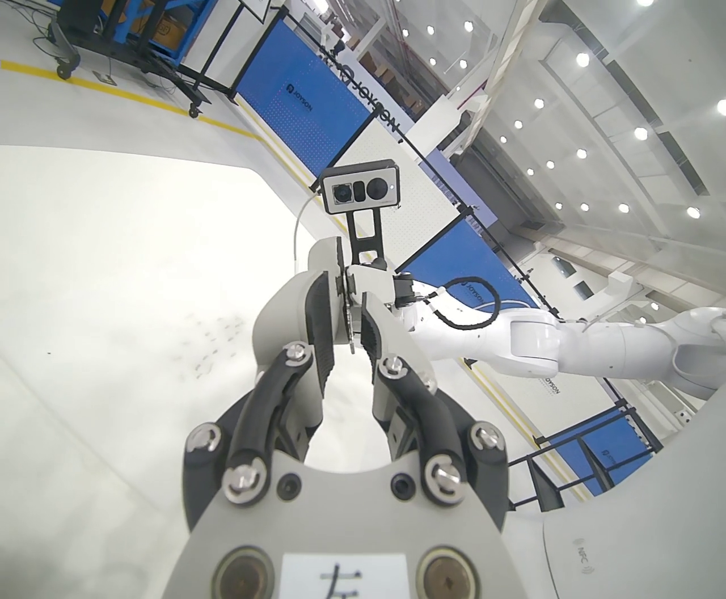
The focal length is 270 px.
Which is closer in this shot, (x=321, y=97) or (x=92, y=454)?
(x=92, y=454)

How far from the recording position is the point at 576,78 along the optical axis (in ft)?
11.639

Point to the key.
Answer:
(347, 317)

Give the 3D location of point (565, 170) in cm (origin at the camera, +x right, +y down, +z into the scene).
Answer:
(408.7, -246.6, 494.2)

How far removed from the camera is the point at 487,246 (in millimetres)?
2901

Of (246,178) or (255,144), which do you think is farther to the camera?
(255,144)

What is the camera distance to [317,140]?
309.0cm

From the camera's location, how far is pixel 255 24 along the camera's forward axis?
257.9 cm

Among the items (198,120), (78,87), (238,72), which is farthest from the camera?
(238,72)

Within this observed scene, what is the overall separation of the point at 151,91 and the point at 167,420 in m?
2.850

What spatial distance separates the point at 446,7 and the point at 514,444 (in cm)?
656.0

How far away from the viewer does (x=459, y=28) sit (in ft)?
13.990

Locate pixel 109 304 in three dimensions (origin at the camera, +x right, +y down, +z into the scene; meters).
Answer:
(-0.243, 0.005, 0.262)

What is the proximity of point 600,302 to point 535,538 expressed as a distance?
5.917 meters

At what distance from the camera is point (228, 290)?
395 mm

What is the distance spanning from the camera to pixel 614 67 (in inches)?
118.04

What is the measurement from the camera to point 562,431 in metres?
3.556

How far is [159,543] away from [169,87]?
10.668ft
